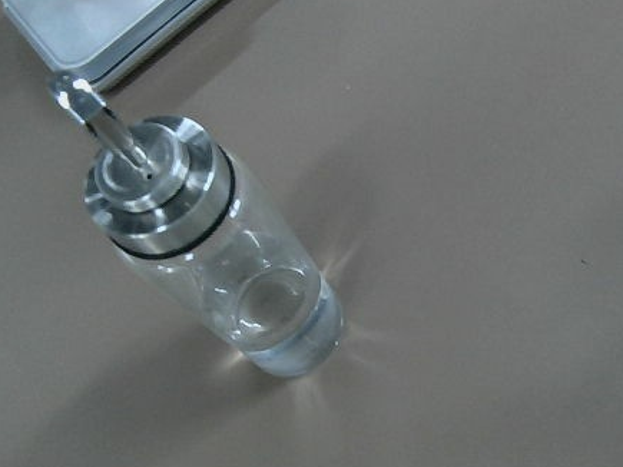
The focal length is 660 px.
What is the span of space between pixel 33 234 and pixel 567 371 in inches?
13.87

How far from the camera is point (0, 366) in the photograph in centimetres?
42.5

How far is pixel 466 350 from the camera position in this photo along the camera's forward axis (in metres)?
0.342

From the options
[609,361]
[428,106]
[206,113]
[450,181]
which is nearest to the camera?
[609,361]

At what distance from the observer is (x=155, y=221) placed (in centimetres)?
23.4

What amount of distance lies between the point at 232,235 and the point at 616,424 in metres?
0.205

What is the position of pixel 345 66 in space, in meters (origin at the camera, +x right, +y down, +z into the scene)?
(0.023, -0.111, 0.447)

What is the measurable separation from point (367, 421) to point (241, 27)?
0.298m

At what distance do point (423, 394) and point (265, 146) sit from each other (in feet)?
0.634

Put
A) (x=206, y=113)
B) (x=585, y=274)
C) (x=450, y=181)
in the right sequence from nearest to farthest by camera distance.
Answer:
(x=585, y=274) < (x=450, y=181) < (x=206, y=113)

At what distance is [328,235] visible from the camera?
397 millimetres

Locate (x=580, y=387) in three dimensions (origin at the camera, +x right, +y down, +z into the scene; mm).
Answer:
(134, 77, 317)

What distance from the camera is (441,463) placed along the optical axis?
32.2cm

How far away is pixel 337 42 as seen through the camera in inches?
18.07

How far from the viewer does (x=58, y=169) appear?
0.482 m

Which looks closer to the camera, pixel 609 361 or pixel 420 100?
pixel 609 361

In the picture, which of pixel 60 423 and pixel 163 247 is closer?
pixel 163 247

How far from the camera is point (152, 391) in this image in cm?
38.7

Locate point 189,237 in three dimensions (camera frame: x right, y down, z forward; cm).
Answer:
(-4.3, 0.1, 23.9)

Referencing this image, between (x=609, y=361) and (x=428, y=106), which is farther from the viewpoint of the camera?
(x=428, y=106)

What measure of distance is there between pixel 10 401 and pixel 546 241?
330mm

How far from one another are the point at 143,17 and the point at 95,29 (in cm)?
3.6

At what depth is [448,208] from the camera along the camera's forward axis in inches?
15.00
